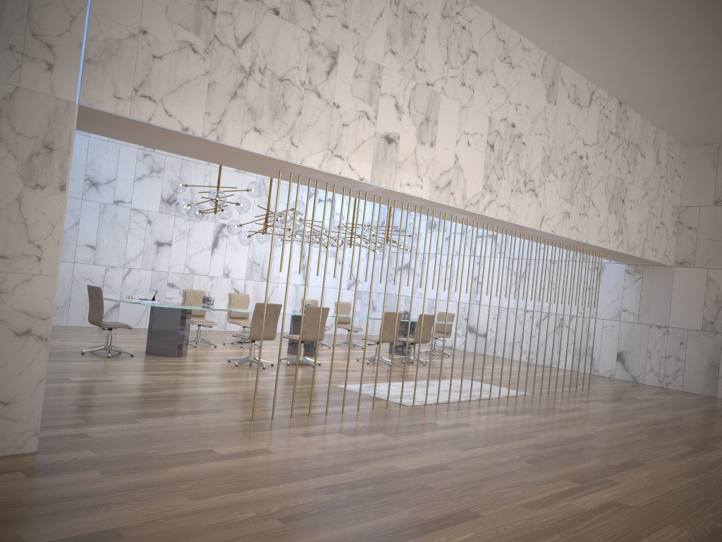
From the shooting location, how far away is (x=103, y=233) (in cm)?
1263

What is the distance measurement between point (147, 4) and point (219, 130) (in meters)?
1.08

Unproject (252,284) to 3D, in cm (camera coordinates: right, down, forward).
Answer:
(-265, 32, 1522)

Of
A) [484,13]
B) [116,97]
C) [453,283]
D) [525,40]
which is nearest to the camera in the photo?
[116,97]

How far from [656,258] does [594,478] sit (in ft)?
26.5

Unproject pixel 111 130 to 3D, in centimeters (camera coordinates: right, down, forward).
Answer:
(-213, -119, 534)

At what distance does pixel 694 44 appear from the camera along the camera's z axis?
26.7ft

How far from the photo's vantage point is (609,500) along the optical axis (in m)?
4.75

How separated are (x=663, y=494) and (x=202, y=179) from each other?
37.9ft

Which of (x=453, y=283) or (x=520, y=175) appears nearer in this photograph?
(x=520, y=175)

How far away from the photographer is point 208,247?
14320 mm

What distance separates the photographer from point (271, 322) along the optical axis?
9.67 m

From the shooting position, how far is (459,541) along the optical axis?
364 cm

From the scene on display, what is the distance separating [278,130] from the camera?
225 inches

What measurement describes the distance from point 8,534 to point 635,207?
10937 mm

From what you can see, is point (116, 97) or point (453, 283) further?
point (453, 283)

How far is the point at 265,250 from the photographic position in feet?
50.6

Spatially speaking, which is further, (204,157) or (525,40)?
(525,40)

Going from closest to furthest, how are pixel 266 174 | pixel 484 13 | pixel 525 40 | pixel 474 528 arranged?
pixel 474 528
pixel 266 174
pixel 484 13
pixel 525 40

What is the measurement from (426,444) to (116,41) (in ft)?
14.1

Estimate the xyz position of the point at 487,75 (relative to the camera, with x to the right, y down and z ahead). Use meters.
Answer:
(1.61, -2.48, 7.94)

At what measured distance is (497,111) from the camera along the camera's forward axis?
8.14 metres

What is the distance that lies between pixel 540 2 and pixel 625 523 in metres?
5.87
